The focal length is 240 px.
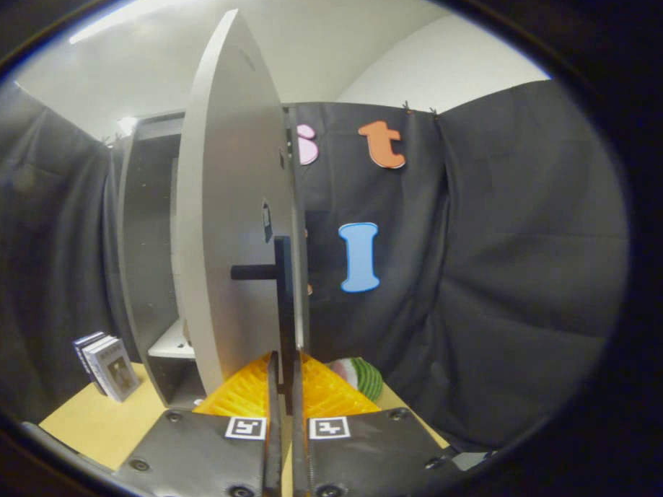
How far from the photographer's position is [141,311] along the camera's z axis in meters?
0.364

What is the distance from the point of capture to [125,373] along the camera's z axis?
43.9 centimetres

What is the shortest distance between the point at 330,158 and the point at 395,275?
1.861ft

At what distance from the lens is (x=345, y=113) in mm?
842

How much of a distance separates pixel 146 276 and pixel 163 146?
374 mm

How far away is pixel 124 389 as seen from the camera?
1.296 feet

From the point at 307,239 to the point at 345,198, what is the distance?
0.738 ft

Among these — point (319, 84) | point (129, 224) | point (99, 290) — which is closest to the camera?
point (129, 224)

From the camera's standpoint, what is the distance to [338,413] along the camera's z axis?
0.073 metres

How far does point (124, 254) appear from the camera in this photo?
0.322m

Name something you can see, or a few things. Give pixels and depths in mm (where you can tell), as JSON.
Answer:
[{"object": "pale shelf", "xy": [173, 345], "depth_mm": 402}, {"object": "wooden table", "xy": [89, 423]}, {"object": "grey shoe cabinet", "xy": [148, 229], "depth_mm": 439}, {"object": "dark vertical handle", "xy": [284, 293]}]

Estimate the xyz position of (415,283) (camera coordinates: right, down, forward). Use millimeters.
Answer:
(339, 154, 890)

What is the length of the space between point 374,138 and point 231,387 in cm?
98.1

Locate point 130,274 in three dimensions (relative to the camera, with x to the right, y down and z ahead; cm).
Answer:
(-39.4, 5.5, 34.3)

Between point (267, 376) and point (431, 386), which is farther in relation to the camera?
point (431, 386)

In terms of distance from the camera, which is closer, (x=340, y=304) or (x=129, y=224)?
(x=129, y=224)

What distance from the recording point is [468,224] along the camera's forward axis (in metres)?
0.788

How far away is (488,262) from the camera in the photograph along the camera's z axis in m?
0.708
